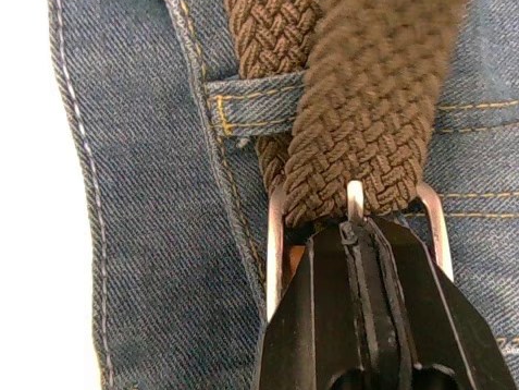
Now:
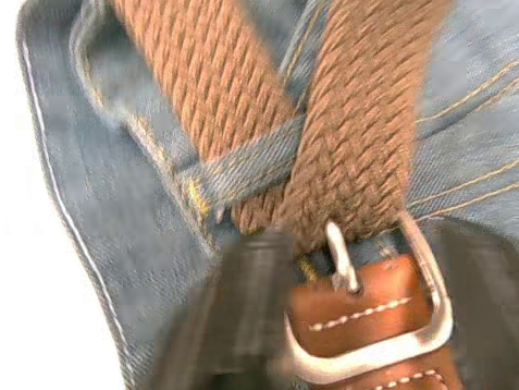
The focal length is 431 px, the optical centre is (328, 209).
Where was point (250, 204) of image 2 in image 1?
[277, 144]
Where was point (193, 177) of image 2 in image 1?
[223, 92]
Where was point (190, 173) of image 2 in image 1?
[222, 88]
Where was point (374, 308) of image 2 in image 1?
hidden
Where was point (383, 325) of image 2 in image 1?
hidden
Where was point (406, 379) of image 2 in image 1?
out of view
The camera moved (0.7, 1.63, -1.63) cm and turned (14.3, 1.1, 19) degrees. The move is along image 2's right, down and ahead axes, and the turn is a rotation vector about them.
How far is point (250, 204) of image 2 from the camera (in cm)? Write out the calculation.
In image 1: (277, 144)
Lens distortion: small
Corrected for the turn = (277, 144) rotated by (-14.3, -1.1, -19) degrees = (268, 272)
Disparity in y = 272 - 204 = 68 px
Pixels from centre = 272 - 209 = 63 px
Depth = (focal length * move down - pixels from centre * move ahead) / disparity = (431 * 1.63 - 63 * (-1.63)) / 68 = (702.53 - (-102.69)) / 68 = 805.22 / 68 = 11.8 cm
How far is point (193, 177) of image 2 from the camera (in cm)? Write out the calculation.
In image 1: (223, 92)
Lens distortion: small
Corrected for the turn = (223, 92) rotated by (-14.3, -1.1, -19) degrees = (203, 241)
Disparity in y = 241 - 177 = 64 px
Pixels from centre = 241 - 209 = 32 px
Depth = (focal length * move down - pixels from centre * move ahead) / disparity = (431 * 1.63 - 32 * (-1.63)) / 64 = (702.53 - (-52.16)) / 64 = 754.69 / 64 = 11.8 cm
